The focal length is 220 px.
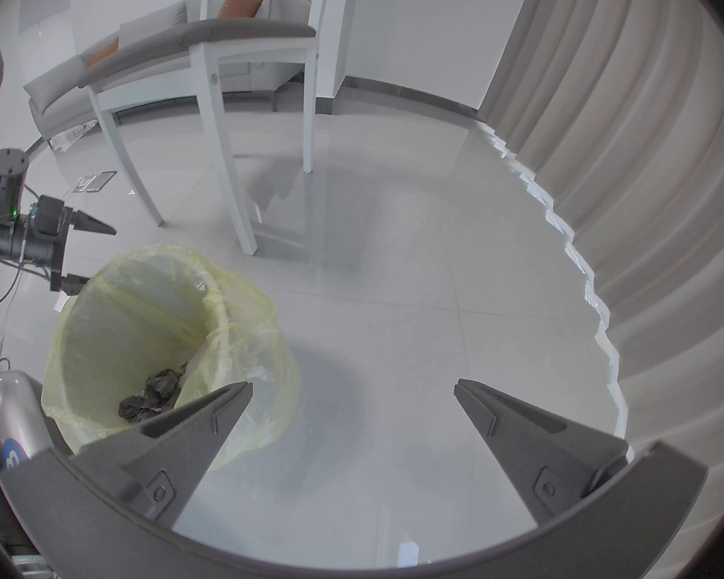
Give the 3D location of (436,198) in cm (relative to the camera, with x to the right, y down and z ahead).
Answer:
(26.2, -31.2, 71.1)

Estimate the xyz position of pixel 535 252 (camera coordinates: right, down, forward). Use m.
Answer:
(0.641, -0.127, 0.684)

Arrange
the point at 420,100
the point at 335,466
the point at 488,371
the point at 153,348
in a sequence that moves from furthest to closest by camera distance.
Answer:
the point at 420,100 > the point at 488,371 > the point at 335,466 > the point at 153,348

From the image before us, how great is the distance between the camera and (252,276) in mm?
453

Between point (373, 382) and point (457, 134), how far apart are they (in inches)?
59.10

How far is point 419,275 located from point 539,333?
387mm

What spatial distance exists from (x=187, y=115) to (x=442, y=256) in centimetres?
159.8

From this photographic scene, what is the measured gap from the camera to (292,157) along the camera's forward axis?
0.706 m

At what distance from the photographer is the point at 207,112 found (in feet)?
0.666

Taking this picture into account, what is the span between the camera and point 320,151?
2.467 ft

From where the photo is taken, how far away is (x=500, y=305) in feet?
1.742

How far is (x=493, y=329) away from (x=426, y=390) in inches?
9.31

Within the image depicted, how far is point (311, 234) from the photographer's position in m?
0.537

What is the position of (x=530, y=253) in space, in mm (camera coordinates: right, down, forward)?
(605, -120, 672)

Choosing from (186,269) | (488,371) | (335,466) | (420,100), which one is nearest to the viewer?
(186,269)

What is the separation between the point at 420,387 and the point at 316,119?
1210 millimetres

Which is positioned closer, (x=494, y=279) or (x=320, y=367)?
(x=320, y=367)

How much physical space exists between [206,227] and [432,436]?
711 mm

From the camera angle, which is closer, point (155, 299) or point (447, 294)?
point (155, 299)

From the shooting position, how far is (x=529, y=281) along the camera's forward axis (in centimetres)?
60.0

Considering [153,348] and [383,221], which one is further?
[383,221]

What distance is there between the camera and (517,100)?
98.6 centimetres

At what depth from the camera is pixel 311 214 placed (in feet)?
1.880
